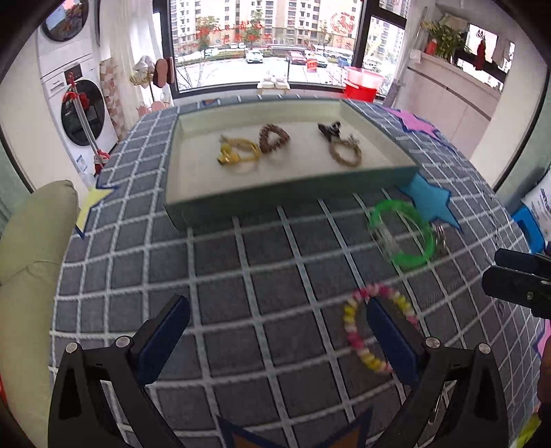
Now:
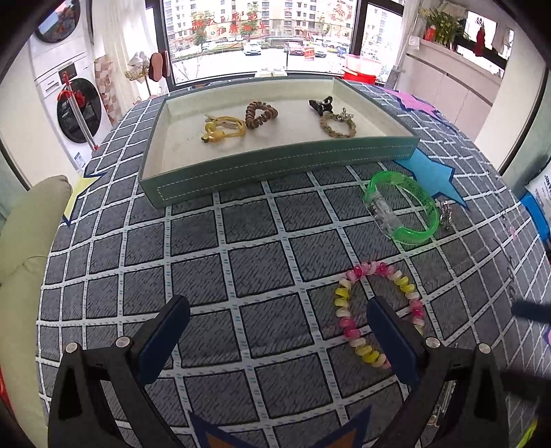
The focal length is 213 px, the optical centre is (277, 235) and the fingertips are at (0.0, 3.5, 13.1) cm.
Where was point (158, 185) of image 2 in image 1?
[182, 209]
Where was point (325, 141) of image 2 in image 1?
[335, 170]
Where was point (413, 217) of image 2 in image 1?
[411, 242]
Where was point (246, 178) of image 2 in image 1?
[263, 204]
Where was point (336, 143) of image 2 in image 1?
[345, 173]
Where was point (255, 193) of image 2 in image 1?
[271, 218]
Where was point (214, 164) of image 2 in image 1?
[236, 192]
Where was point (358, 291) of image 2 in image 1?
[363, 309]
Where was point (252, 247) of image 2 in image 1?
[272, 269]
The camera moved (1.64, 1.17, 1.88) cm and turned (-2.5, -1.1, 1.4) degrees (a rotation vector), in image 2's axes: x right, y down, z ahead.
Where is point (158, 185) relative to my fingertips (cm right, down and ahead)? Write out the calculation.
Same point in image 1: (182, 209)
Lens distortion: too large to triangulate
Estimated depth ≈ 14.2 cm
Right of the camera ≈ -9.2 cm
Down from the camera ≈ -3.8 cm
Offset = (right, down, depth) − fingertips = (-9.2, -3.8, 14.2) − (0.0, 3.5, 13.1) = (-9.2, -7.3, 1.1) cm
Between the fingers? no
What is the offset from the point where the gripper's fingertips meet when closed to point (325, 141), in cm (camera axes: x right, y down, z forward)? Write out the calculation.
Same point in image 1: (335, 170)
Lens distortion: too large to triangulate
Estimated depth ≈ 15.9 cm
Right of the camera ≈ 4.0 cm
Down from the camera ≈ -7.7 cm
Offset = (right, down, depth) − fingertips = (4.0, -7.7, 15.9) − (0.0, 3.5, 13.1) = (4.0, -11.2, 2.8) cm
Between the fingers? no
